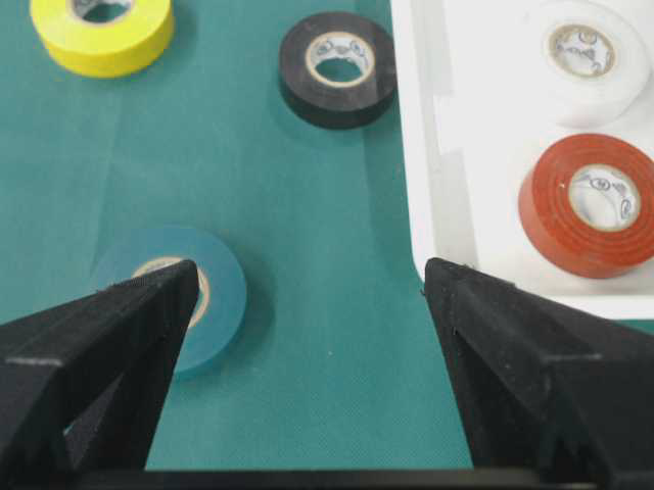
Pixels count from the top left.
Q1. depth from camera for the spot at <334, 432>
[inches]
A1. Roughly 11.6 in

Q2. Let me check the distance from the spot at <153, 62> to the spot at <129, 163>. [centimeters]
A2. Roughly 6.5 cm

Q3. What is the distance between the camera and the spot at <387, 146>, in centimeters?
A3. Roughly 35.5 cm

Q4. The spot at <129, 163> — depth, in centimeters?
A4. Roughly 34.2 cm

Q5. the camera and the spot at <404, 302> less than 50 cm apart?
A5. Yes

